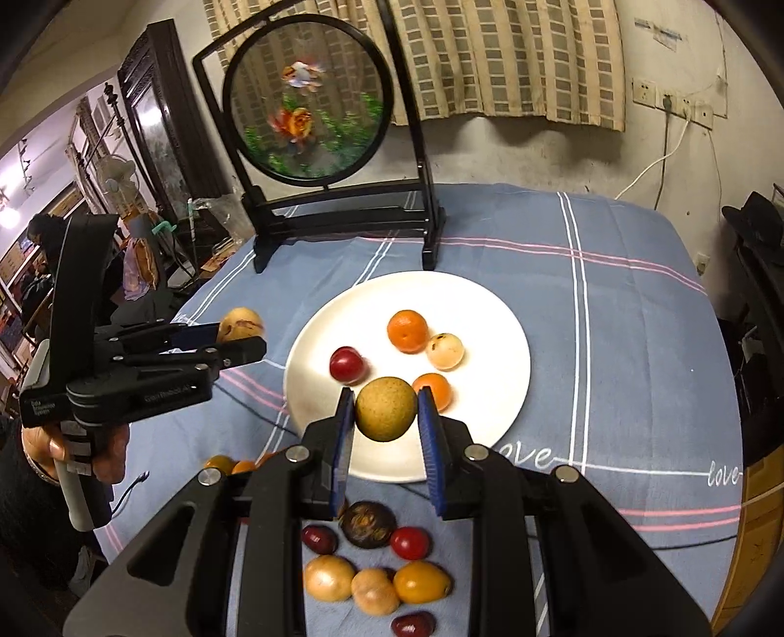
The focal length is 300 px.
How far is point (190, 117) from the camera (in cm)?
101.7
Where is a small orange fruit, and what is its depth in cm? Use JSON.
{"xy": [406, 328], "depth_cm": 31.1}
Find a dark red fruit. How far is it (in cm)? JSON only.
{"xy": [409, 543], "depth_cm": 18.4}
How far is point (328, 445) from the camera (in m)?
0.084
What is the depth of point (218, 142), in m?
1.220
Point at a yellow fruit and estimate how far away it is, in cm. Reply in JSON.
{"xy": [423, 578], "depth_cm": 15.8}
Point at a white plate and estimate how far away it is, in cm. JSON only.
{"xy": [491, 379], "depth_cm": 28.2}
